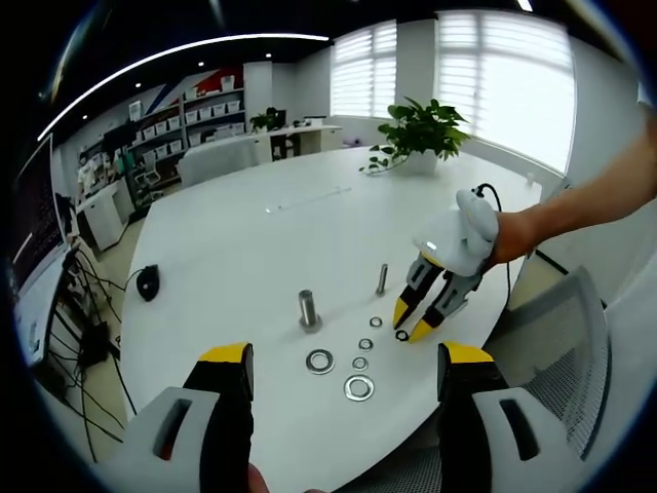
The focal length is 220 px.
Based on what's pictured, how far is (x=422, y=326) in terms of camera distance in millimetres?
251

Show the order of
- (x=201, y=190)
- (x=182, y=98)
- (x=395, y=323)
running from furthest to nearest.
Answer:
(x=182, y=98), (x=201, y=190), (x=395, y=323)

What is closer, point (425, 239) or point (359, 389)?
point (425, 239)

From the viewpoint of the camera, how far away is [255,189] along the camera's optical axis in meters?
0.745

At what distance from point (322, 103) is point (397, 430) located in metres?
4.629

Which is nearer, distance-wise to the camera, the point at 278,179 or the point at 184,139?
the point at 278,179

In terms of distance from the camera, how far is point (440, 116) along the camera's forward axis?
2.432 ft

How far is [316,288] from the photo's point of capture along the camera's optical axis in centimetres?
36.2

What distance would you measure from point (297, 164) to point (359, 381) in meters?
1.001

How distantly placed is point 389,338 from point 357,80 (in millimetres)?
3943

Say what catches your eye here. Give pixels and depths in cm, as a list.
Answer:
- small bolt [382,278]: 33.0 cm

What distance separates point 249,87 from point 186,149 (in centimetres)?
171.4

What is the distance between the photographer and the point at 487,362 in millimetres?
76

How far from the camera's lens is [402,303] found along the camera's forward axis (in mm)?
278

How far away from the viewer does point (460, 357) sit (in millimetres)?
84

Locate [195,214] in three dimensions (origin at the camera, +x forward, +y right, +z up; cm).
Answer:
(60.9, -48.3, 12.6)

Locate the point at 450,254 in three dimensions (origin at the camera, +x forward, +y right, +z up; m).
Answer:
(0.175, 0.099, -0.002)

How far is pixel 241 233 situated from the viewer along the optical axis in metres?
0.502
